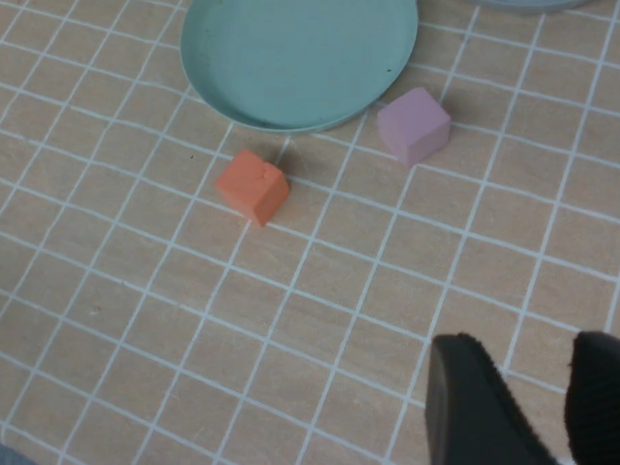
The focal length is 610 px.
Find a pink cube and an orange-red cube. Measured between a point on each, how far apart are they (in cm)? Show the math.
Pink cube: at (412, 119), depth ≈ 41.7 cm
Orange-red cube: at (250, 183), depth ≈ 42.4 cm
Difference across the image ≈ 11.9 cm
Depth difference = 42.4 - 41.7 = 0.7 cm
Total distance = √(difference across the image² + depth difference²) = √(11.9² + 0.7²) = 11.9 cm
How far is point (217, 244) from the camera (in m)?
0.451
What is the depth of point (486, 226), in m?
0.416
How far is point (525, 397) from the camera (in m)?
0.370
